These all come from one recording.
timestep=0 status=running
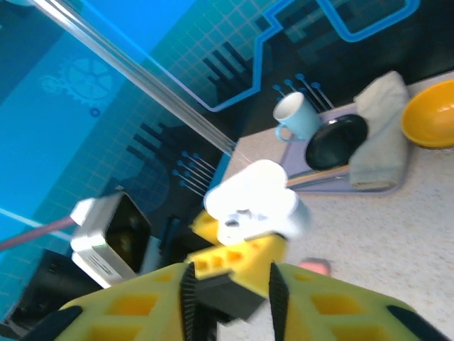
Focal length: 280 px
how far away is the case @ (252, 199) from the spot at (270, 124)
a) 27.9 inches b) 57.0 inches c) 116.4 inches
a
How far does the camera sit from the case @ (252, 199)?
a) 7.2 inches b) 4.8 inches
a
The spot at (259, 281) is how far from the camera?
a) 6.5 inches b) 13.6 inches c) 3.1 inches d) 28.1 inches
a
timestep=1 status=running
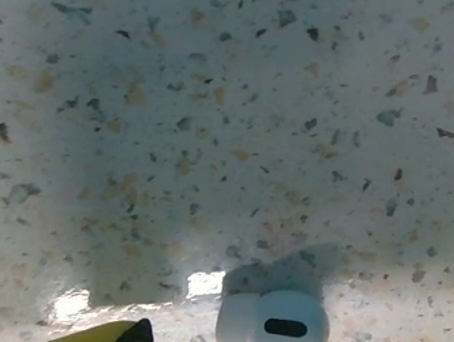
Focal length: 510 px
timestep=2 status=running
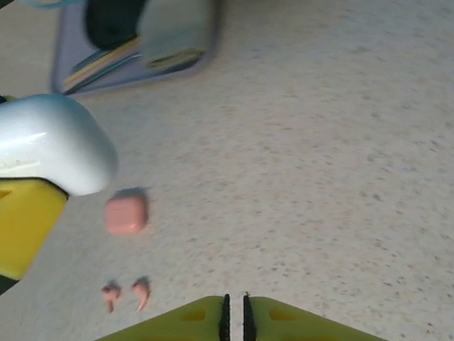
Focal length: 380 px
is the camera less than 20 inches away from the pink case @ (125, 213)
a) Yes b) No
a
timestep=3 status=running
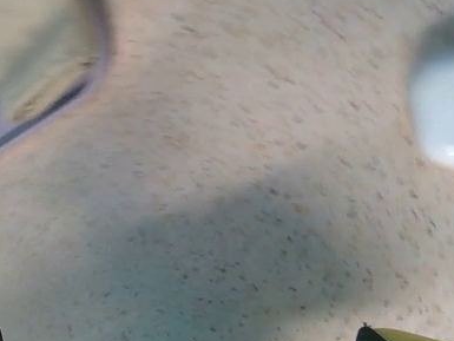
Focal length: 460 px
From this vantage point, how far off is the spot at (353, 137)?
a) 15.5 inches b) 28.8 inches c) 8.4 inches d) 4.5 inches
c
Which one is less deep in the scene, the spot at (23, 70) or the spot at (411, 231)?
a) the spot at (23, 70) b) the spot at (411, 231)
b
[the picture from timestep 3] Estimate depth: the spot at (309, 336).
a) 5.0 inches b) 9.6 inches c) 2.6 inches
b
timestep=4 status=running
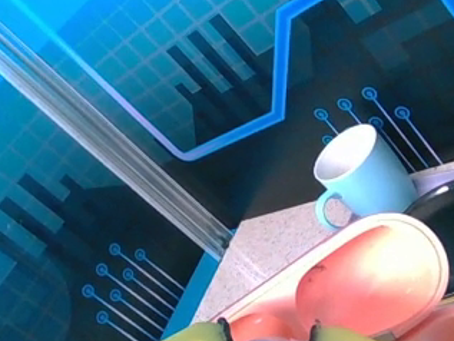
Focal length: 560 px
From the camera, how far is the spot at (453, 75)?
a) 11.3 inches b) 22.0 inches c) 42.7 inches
b
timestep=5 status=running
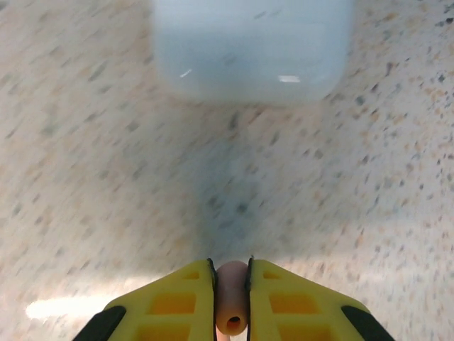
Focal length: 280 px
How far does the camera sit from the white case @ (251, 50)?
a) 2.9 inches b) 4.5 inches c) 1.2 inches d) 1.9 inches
a
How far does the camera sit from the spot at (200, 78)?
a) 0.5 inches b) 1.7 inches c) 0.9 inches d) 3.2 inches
d
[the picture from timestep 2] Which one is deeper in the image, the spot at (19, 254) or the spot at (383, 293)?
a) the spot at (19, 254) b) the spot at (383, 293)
b
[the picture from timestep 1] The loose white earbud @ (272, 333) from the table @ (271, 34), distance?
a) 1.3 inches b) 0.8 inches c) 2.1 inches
c
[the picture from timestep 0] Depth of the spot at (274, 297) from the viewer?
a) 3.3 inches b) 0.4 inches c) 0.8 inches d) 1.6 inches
a
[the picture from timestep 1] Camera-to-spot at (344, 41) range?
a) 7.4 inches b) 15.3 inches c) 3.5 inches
c
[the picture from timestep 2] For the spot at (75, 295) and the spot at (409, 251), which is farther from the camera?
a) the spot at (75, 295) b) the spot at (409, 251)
a
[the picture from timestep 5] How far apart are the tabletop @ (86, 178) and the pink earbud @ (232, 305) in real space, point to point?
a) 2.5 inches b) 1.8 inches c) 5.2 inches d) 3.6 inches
a
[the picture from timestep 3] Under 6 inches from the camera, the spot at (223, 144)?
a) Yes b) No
b
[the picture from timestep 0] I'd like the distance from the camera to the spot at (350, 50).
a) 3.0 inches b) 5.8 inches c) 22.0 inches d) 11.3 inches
c
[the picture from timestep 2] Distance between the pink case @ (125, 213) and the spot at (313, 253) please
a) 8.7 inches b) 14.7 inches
a
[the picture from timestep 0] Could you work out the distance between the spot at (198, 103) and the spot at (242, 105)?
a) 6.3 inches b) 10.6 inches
a
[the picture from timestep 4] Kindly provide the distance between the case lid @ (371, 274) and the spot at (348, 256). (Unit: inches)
0.2 inches
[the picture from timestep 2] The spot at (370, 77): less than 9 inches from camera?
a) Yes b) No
b
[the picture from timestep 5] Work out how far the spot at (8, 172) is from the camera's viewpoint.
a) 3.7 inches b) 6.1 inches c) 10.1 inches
a
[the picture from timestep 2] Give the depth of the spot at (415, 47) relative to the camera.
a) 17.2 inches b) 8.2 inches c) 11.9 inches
c
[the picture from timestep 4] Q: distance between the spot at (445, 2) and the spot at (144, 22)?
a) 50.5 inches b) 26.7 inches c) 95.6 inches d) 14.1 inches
d
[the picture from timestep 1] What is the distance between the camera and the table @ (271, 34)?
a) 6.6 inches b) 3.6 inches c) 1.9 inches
b
